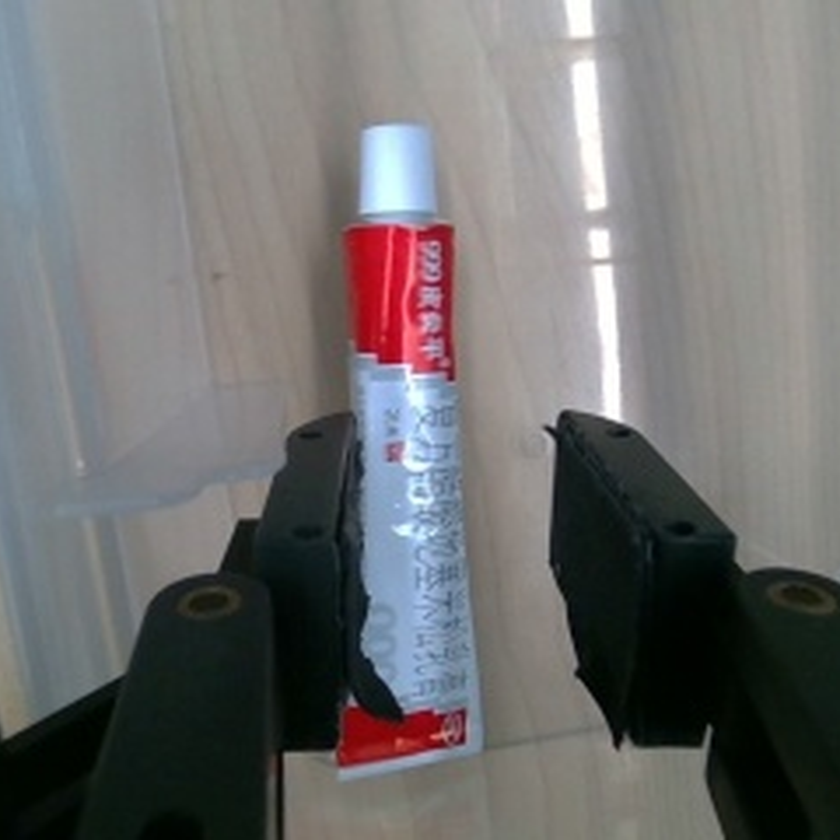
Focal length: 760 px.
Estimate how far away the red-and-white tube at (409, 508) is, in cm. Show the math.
Real size ≈ 13.2 cm
Endpoints: (409, 127), (409, 764)
Apparent size = 764 - 127 = 637 px
Depth = focal length · real size / apparent size = 760 · 13.2 / 637 = 15.7 cm
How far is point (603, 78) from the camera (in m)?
0.16
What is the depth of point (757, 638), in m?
0.06
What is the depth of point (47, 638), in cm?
16.2
